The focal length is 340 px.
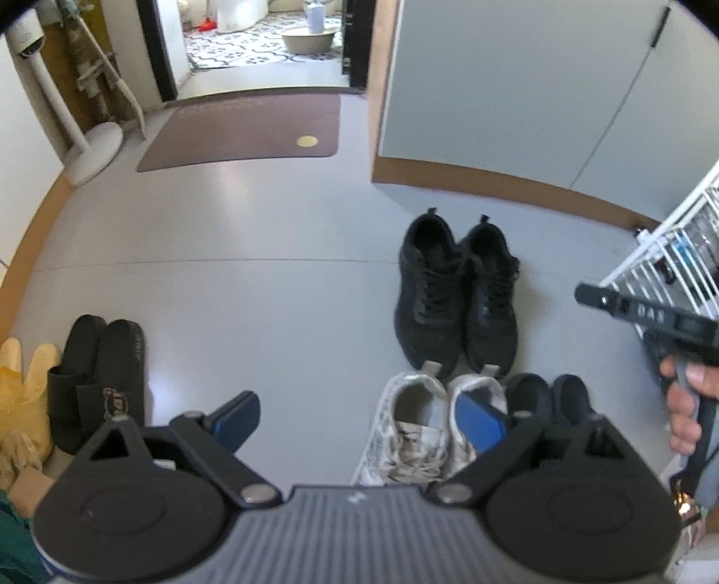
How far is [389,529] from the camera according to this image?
0.05 meters

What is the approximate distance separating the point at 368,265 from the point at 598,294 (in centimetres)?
44.9

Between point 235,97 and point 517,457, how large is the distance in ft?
4.01

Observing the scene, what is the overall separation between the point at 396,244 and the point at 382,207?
0.10 meters

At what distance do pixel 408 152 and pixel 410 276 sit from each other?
0.29 m

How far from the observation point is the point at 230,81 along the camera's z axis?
93.1 cm

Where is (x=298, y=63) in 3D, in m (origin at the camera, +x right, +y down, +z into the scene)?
(-0.234, -1.012, 1.026)

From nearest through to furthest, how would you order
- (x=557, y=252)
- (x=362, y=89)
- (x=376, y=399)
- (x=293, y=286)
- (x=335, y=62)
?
(x=376, y=399) < (x=293, y=286) < (x=557, y=252) < (x=362, y=89) < (x=335, y=62)

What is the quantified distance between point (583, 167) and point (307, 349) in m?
0.74

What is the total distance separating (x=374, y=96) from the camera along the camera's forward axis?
67.0 centimetres

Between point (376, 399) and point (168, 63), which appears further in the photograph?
point (168, 63)

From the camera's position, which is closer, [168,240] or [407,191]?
[168,240]

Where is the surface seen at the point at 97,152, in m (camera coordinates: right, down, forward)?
(-0.834, -0.528, 0.721)

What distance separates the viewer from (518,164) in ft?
2.05

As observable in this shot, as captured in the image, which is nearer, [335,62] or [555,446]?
[555,446]

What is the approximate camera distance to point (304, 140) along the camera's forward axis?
786 millimetres

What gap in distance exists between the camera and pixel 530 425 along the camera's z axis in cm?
8.8

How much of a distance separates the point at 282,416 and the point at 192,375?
0.571ft

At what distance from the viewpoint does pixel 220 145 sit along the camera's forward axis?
2.524ft

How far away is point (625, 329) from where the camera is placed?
24.14 inches

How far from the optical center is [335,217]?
0.67 metres

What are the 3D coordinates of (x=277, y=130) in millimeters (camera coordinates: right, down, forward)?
(-223, -522, 805)

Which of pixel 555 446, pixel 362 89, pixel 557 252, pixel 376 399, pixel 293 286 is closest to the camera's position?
pixel 555 446
